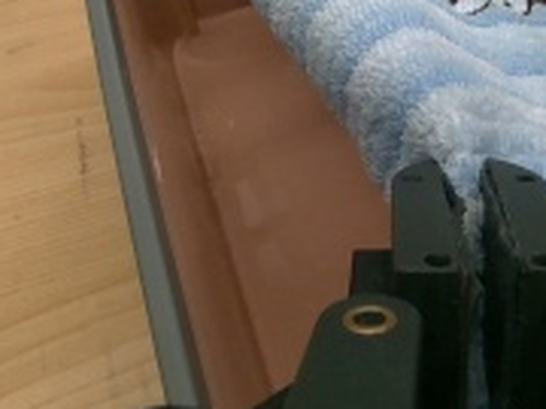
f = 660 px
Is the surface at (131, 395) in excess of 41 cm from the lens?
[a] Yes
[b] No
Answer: [b] No
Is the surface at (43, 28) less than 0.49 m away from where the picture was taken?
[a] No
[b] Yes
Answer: [b] Yes
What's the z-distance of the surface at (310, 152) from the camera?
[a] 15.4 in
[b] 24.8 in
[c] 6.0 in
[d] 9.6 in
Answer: [d] 9.6 in
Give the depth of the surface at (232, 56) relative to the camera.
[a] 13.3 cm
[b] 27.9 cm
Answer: [b] 27.9 cm
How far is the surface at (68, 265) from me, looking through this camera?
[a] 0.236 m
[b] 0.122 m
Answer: [a] 0.236 m
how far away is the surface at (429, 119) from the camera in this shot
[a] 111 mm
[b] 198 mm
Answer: [a] 111 mm
